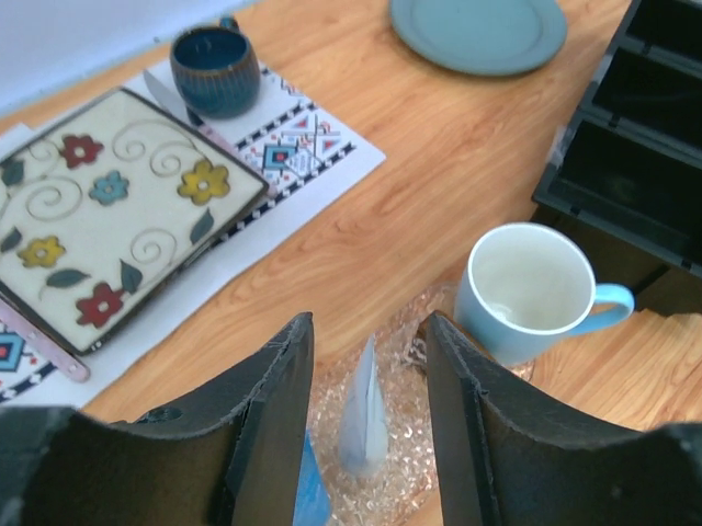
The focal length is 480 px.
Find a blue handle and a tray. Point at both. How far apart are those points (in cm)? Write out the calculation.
Blue handle: at (615, 295), depth ≈ 31.1 cm
Tray: at (102, 207), depth ≈ 42.7 cm
Gap in the image plane ≈ 41.2 cm
Depth gap = 42.7 − 31.1 = 11.6 cm
Total distance = √(gap in the image plane² + depth gap²) = √(41.2² + 11.6²) = 42.8 cm
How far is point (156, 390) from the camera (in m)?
0.36
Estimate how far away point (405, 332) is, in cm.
39.3
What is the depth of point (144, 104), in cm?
47.7
